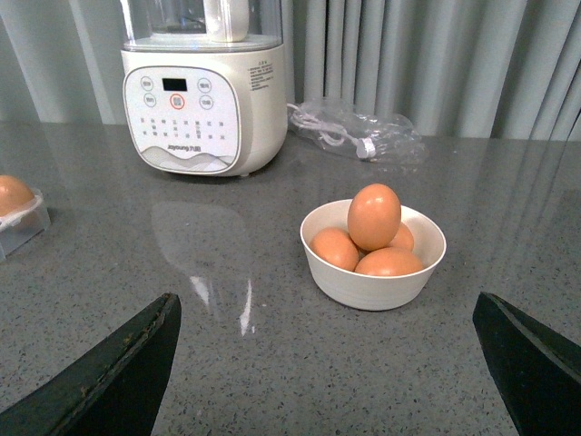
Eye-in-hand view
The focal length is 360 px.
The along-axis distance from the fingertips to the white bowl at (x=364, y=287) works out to 5.0 inches.
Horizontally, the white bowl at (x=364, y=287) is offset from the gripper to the right.
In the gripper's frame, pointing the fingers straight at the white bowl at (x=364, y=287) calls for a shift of 1.8 inches right and 4.0 inches down.
